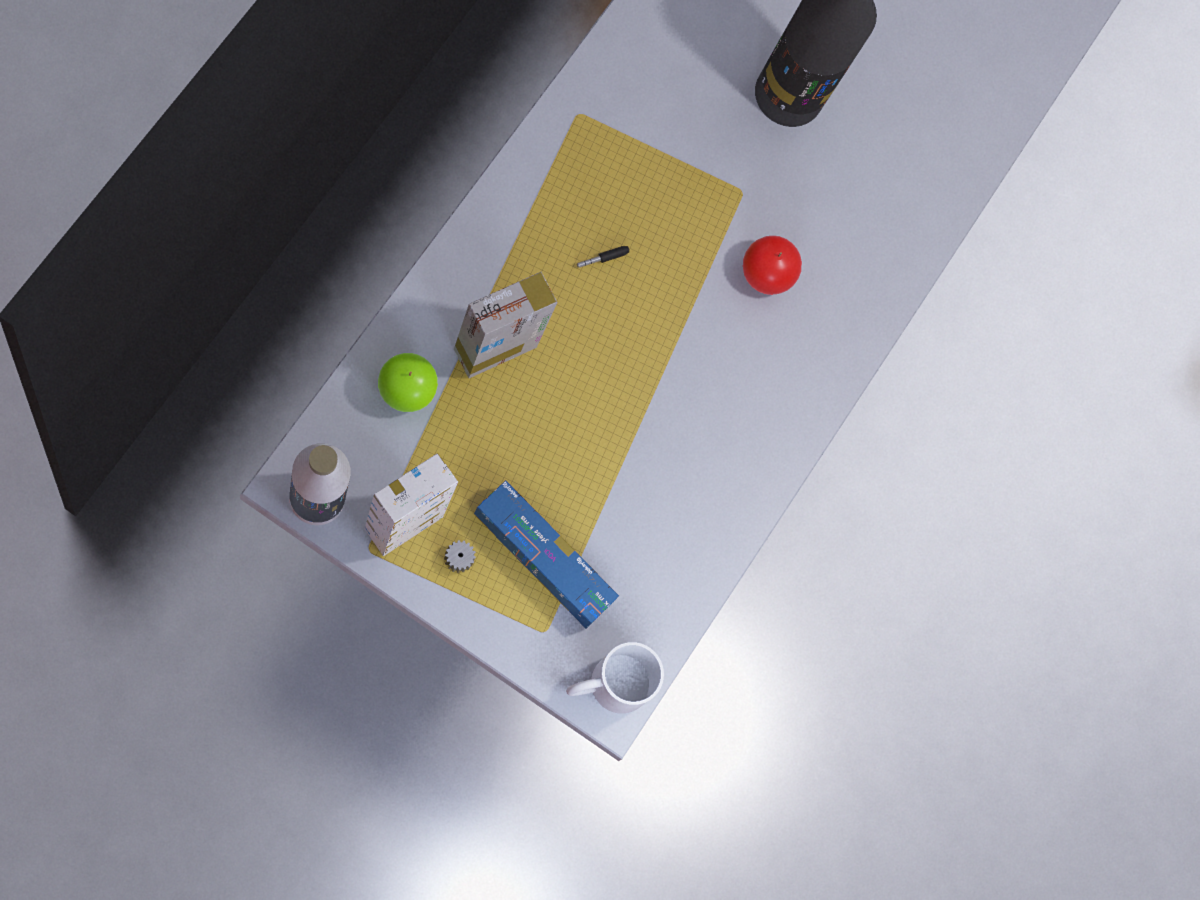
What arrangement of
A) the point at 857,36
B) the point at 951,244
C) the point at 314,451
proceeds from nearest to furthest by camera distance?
1. the point at 314,451
2. the point at 857,36
3. the point at 951,244

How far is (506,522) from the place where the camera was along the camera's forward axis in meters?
2.442

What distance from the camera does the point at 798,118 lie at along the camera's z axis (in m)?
2.641

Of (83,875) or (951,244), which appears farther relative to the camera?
(83,875)

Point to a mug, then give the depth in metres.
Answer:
(624,678), 2.457 metres

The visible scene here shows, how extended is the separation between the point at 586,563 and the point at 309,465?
0.352 m

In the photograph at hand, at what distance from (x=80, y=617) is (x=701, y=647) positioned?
948 millimetres

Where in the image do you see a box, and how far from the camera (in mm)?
[545,554], 2440 mm

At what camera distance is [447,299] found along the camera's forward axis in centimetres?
253.9

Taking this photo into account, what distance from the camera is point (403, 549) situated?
245.6 centimetres

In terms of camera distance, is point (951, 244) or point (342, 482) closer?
point (342, 482)

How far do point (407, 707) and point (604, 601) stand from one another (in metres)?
0.912

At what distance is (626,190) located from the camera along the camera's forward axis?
2608 mm

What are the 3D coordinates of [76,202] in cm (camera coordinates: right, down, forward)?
(-82.1, -38.8, 338.2)

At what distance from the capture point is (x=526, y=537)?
2441 millimetres

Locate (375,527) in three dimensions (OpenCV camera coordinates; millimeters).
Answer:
(-249, 86, 2389)

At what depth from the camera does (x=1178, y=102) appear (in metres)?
3.746

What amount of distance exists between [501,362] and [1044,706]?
133.2cm

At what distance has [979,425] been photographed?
3.537 meters
